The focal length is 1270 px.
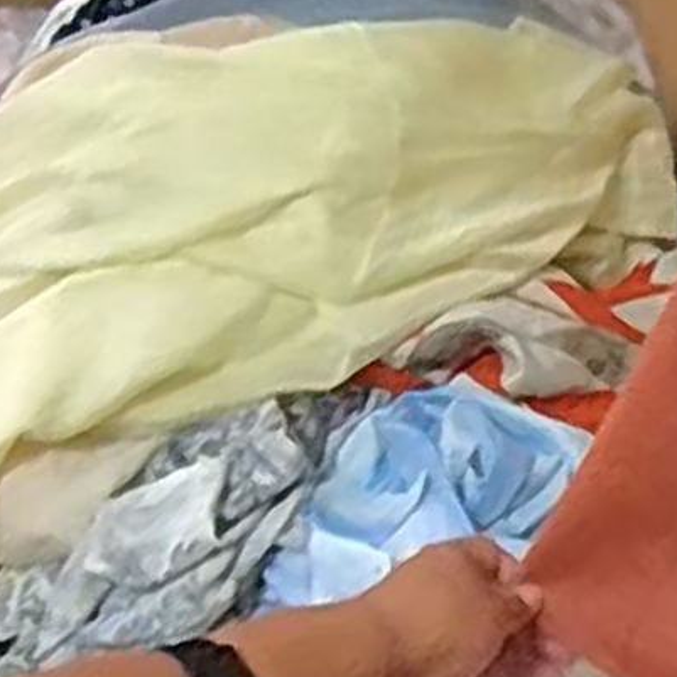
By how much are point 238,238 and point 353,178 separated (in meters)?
0.09

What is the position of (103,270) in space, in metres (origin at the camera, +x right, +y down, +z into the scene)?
(-0.160, -0.046, 0.866)

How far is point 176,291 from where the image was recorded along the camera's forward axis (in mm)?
864

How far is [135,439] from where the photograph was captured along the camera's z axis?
87.4 cm

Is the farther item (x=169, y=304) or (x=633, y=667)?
(x=169, y=304)

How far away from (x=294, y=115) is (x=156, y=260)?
5.48 inches

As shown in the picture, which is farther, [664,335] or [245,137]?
[245,137]

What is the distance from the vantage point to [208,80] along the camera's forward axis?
0.89 meters

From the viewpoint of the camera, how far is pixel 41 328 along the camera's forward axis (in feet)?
2.85

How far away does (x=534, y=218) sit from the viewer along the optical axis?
3.018ft

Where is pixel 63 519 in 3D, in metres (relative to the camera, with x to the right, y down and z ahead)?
(-0.183, 0.119, 0.862)

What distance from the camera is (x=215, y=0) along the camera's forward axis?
1.03 m

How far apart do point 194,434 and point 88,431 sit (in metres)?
0.07

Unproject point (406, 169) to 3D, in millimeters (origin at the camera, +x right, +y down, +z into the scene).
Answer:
(48, -120, 894)

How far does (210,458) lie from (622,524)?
1.076ft

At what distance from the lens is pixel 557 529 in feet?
2.05

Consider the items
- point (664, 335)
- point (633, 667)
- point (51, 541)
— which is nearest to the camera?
point (664, 335)

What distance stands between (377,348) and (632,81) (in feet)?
1.12

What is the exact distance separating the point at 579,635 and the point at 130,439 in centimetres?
36.2

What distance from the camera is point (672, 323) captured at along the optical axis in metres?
0.55

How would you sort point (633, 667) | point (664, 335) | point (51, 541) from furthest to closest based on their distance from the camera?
point (51, 541), point (633, 667), point (664, 335)

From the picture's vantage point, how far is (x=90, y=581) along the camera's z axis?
0.81 meters
